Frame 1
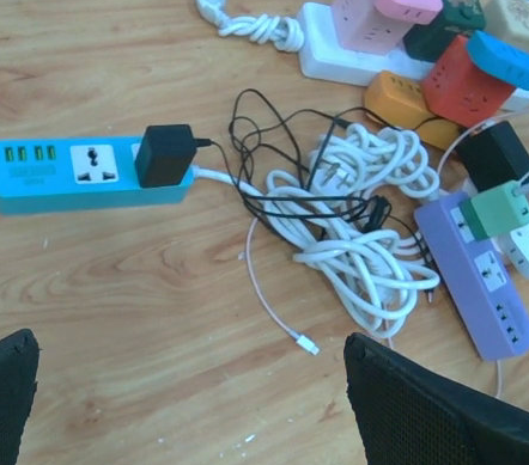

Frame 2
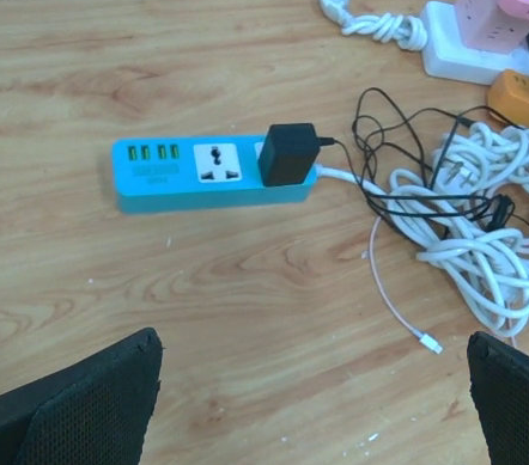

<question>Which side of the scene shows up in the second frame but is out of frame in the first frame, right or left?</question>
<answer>left</answer>
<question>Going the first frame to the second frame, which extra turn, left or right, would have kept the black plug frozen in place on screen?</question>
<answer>right</answer>
